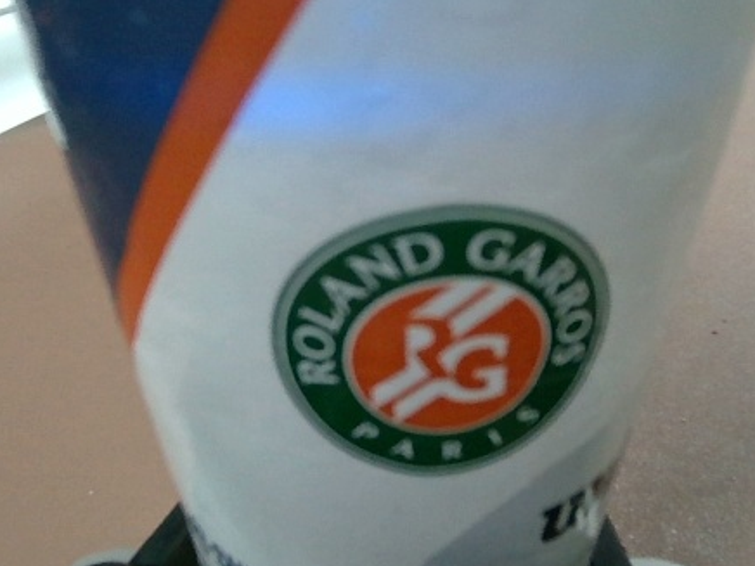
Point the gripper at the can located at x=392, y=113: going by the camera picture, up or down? up
